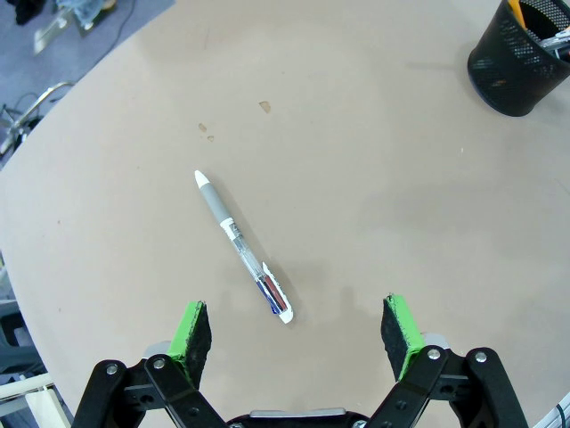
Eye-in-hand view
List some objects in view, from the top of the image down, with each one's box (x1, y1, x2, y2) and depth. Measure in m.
1. black mesh pen holder: [468, 0, 570, 116], 0.184 m
2. multicolor ballpoint pen: [195, 170, 293, 324], 0.240 m

